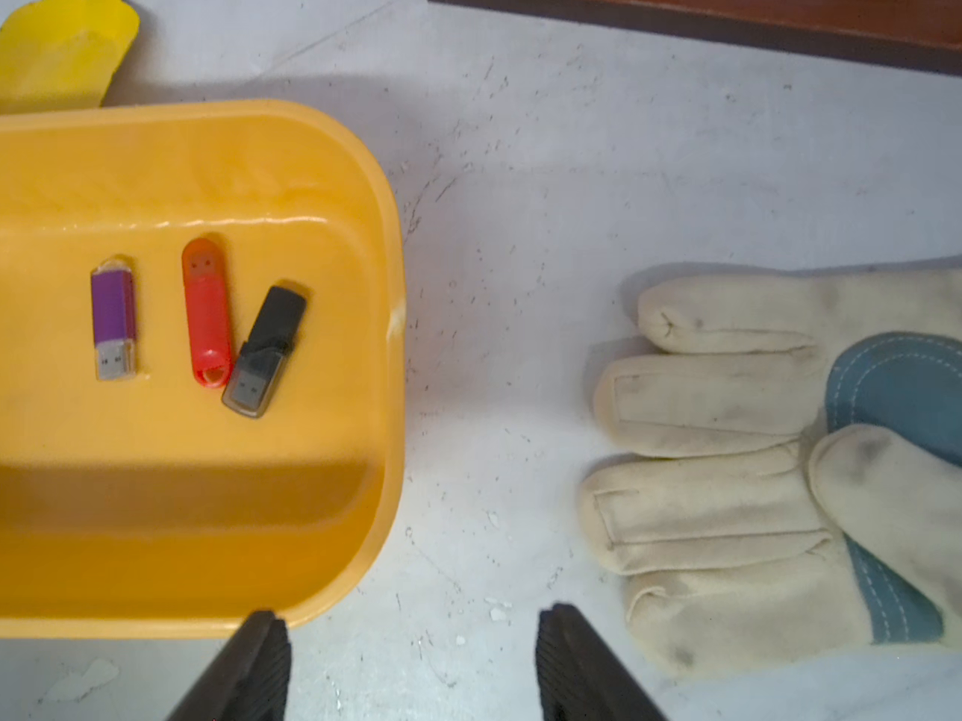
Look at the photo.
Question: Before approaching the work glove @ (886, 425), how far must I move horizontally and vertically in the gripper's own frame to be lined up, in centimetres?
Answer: Right by 19.1 centimetres, down by 2.7 centimetres.

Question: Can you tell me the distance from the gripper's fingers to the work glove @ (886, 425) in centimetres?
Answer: ~22.0 centimetres.

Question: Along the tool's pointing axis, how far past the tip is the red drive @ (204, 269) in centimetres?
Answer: ~15.9 centimetres.

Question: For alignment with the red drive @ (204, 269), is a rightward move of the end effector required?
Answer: No.

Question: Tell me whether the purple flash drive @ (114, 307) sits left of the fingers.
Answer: Yes.

